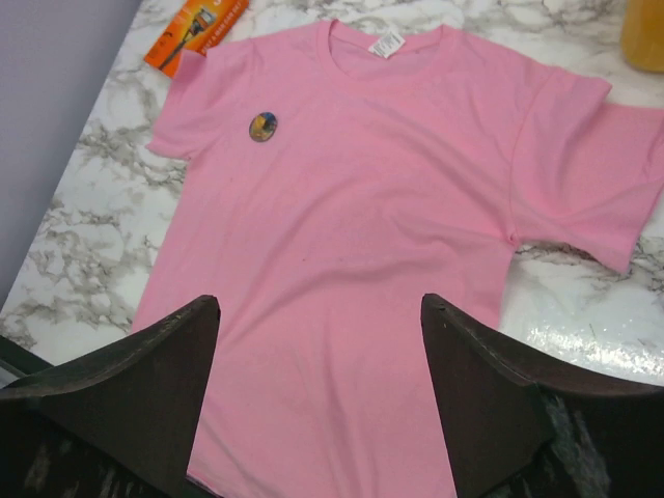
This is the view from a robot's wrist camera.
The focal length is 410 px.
The straight-line distance between the surface at (354, 421) and the surface at (213, 482) is 18.3 centimetres.
The straight-line distance between the surface at (116, 182) and the surface at (630, 261) is 69.2 centimetres.
The real-world distance between the surface at (176, 278) and the surface at (380, 391) is approximately 31.2 centimetres.
